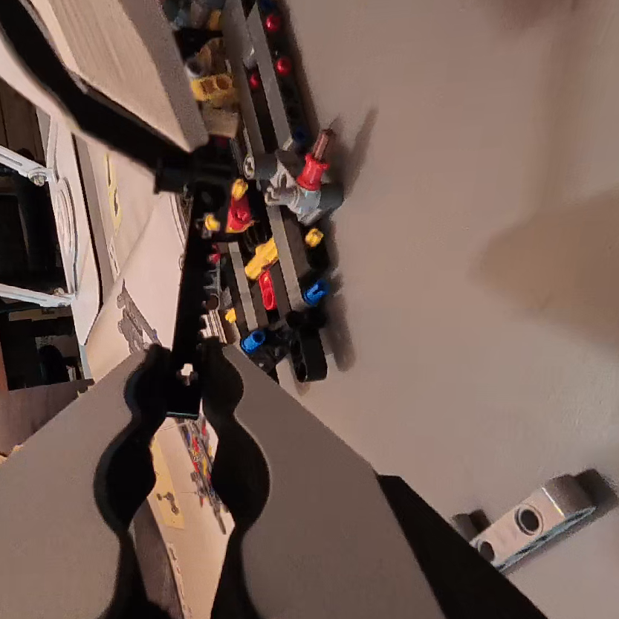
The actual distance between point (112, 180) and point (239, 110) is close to 20.8 cm.
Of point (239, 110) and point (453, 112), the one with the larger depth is point (239, 110).
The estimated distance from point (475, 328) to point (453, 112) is 5.0 cm.
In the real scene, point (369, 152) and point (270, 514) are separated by 12.6 cm, point to point.
